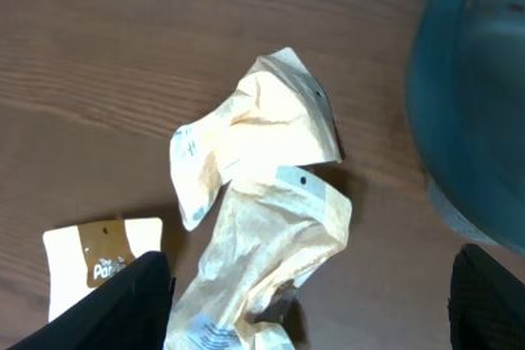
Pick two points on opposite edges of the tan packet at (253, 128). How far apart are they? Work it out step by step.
Actual size ≈ 17.7 cm
Opposite edges: (170, 168), (325, 96)
Size in pixels = √((325 − 170)² + (168 − 96)²) = 171 px
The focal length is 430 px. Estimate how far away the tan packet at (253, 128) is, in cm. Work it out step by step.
Distance = focal length × actual size ÷ size in pixels = 430 × 17.7 ÷ 171 = 44.5 cm
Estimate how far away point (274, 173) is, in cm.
43.9
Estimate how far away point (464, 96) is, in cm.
41.8
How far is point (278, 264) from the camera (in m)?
0.38
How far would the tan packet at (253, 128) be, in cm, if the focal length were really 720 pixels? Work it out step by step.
Distance = focal length × actual size ÷ size in pixels = 720 × 17.7 ÷ 171 = 74.5 cm
